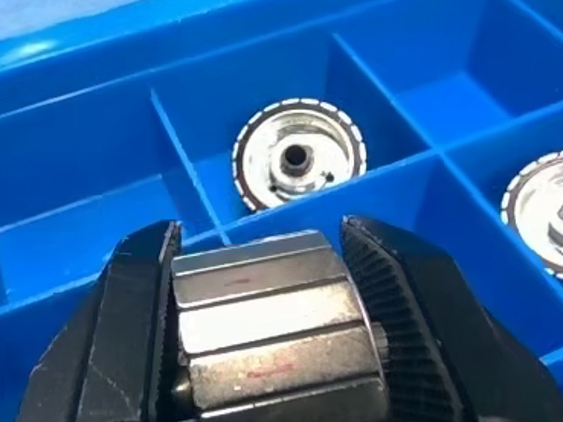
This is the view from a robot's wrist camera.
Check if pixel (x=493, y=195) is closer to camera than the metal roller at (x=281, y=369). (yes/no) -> No
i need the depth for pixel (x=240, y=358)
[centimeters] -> About 7.7 cm
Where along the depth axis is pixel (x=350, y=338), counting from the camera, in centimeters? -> About 8.0 cm
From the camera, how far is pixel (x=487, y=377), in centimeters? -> About 6.7 cm
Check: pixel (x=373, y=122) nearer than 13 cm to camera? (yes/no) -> No
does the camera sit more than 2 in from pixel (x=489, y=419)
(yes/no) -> Yes
